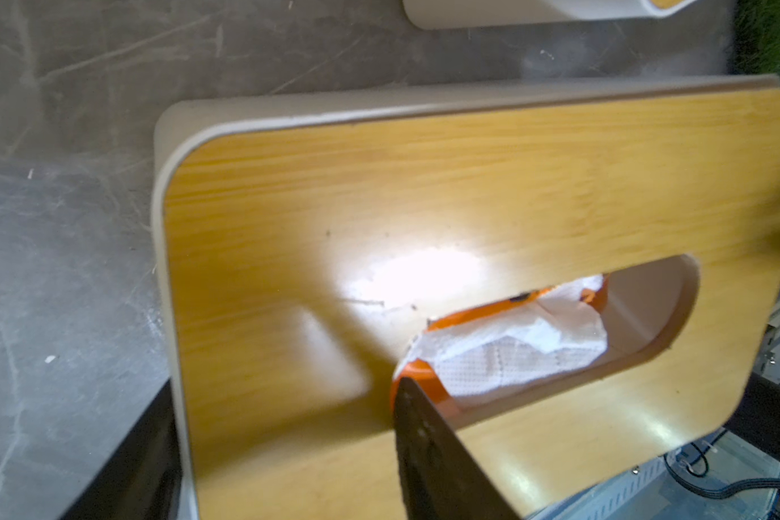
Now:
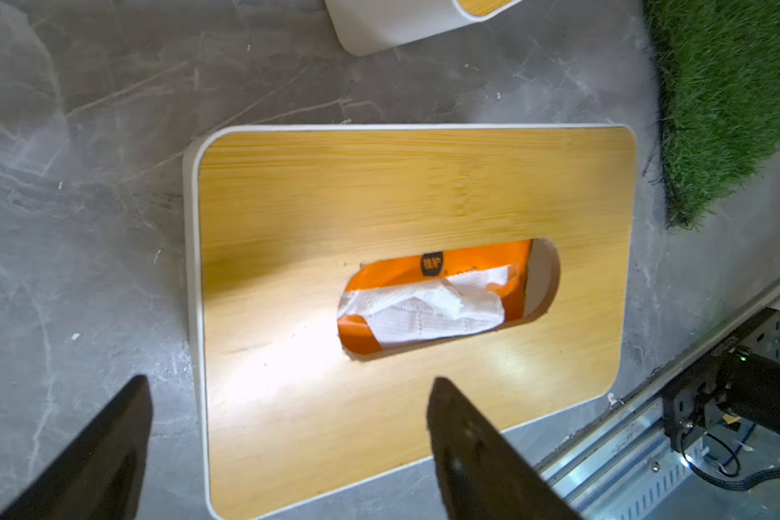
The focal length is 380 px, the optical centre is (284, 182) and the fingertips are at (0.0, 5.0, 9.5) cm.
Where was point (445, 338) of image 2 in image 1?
[536, 385]
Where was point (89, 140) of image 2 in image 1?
[70, 116]
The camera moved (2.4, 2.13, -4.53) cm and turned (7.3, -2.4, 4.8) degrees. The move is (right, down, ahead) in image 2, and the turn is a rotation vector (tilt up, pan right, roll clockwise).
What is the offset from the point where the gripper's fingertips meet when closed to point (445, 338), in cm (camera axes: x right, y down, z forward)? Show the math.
In image 1: (536, 385)
Lens distortion: small
With the camera's turn undone = (536, 385) rotated by (-7.3, 2.4, -4.8) degrees = (601, 434)
Shift in x = 601 - 445 = 156 px
Pixels from centre = 601 - 284 = 317 px
Depth = (focal length * move right - pixels from centre * move ahead) / shift = (380 * 2.4 - 317 * (-4.53)) / 156 = (912 - (-1436.01)) / 156 = 2348.01 / 156 = 15.1 cm
Right of the camera: about 6.4 cm
Down from the camera: about 5.8 cm
From the fingertips = (right, down, depth) - fingertips = (6.4, 5.8, 15.1) - (0.0, 5.0, 9.5) = (6.4, 0.8, 5.6) cm
Is that point where the fingertips would close? no
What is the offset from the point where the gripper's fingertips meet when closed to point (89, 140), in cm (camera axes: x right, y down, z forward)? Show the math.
In image 1: (70, 116)
Lens distortion: small
With the camera's turn undone = (70, 116) rotated by (-7.3, 2.4, -4.8) degrees = (90, 183)
Shift in y = 183 - 140 = 43 px
Pixels from centre = 183 - 182 = 1 px
Depth = (focal length * move down - pixels from centre * move ahead) / shift = (380 * 2.13 - 1 * (-4.53)) / 43 = (809.4 - (-4.53)) / 43 = 813.93 / 43 = 18.9 cm
Right of the camera = (x - centre x) * depth / focal length = (89 - 284) * 18.9 / 380 = -9.7 cm
Down from the camera = (y - centre y) * depth / focal length = (140 - 182) * 18.9 / 380 = -2.1 cm
From the fingertips = (right, down, depth) - fingertips = (-9.7, -2.1, 18.9) - (0.0, 5.0, 9.5) = (-9.7, -7.1, 9.4) cm
Is that point where the fingertips would close? no
